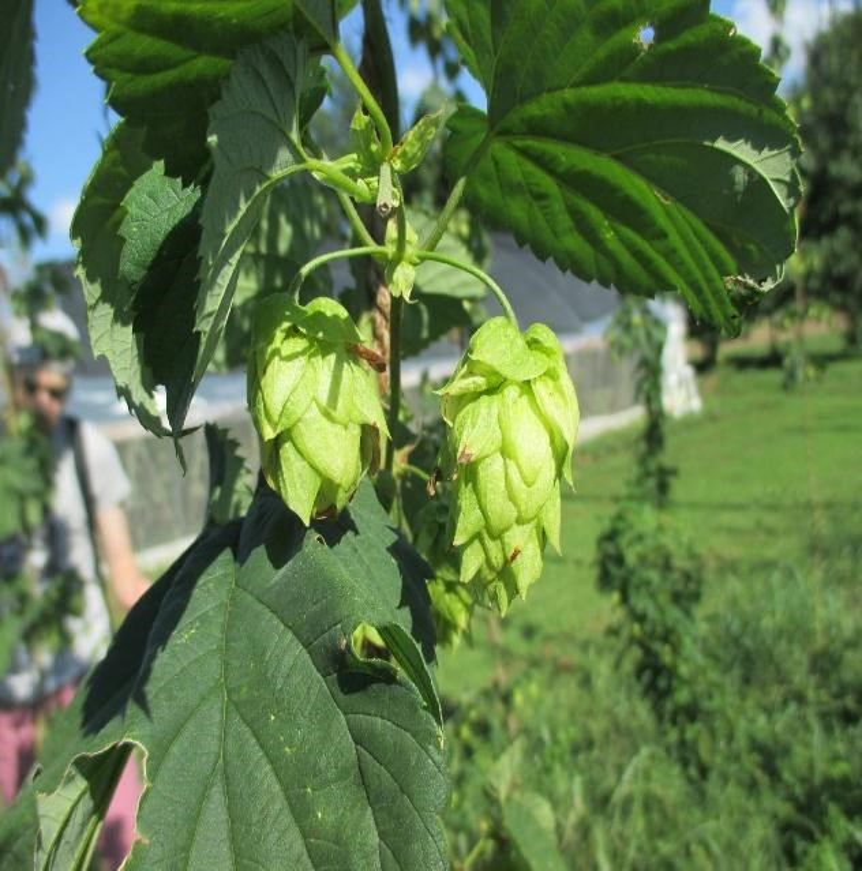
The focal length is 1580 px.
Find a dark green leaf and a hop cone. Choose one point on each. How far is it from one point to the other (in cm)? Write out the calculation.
Dark green leaf: pixel (247, 168), depth ≈ 27.9 cm
Hop cone: pixel (508, 454), depth ≈ 29.4 cm
Offset across the image ≈ 6.9 cm
Depth offset = 29.4 - 27.9 = 1.5 cm
Straight-line distance = √(offset across the image² + depth offset²) = √(6.9² + 1.5²) = 7.1 cm
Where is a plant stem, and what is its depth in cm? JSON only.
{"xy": [393, 375], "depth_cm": 33.8}
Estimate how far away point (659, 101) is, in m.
0.318
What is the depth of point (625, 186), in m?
0.332
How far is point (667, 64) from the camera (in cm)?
31.1
